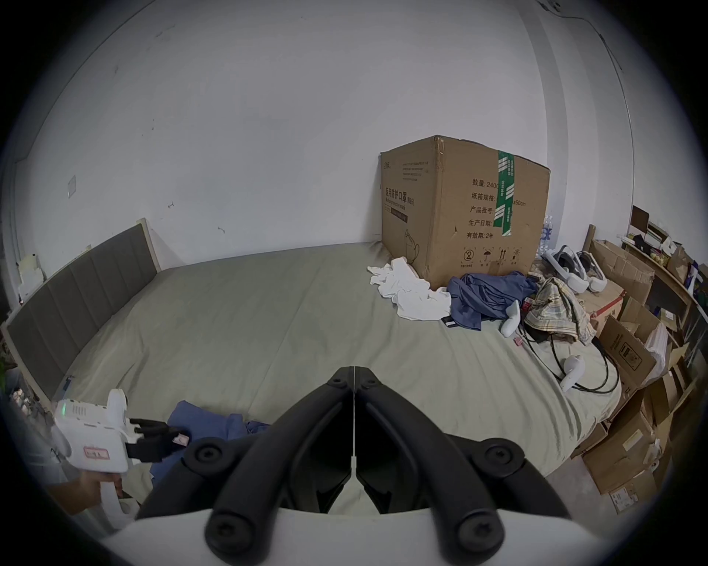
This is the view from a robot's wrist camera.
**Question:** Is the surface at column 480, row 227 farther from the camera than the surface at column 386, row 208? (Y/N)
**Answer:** N.

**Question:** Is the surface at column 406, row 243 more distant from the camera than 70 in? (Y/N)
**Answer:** N.

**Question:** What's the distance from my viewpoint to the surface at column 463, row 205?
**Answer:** 20.9 in.

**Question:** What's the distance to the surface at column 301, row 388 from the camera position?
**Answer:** 15.1 in.

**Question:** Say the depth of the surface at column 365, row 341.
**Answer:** 19.6 in.

